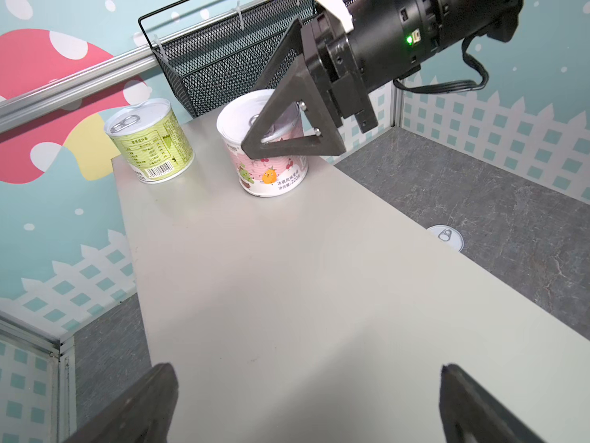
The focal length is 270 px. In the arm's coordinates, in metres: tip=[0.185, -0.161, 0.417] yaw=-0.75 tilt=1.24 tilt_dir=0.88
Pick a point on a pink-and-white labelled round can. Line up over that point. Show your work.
Pink-and-white labelled round can: at (273, 172)
Going straight down, the gripper lands at: (325, 421)
Offset right in the picture ≈ -0.033 m
Offset up in the picture ≈ 0.176 m
Picture right, in the arm's axes = (cos(yaw), sin(yaw)) = (cos(-0.75), sin(-0.75)) = (0.732, -0.682)
Picture up, in the arm's axes = (-sin(yaw), cos(yaw)) = (0.682, 0.732)
Move = offset right × picture right + offset up × picture up = -0.033 × (0.732, -0.682) + 0.176 × (0.682, 0.732) = (0.096, 0.151) m
Goal = tip + move = (0.185, -0.161) + (0.096, 0.151) = (0.281, -0.010) m
Length of the move = √(0.096² + 0.151²) = 0.179 m
Lined up before the move (within 0.02 m)? 0.179 ≥ 0.02, so no
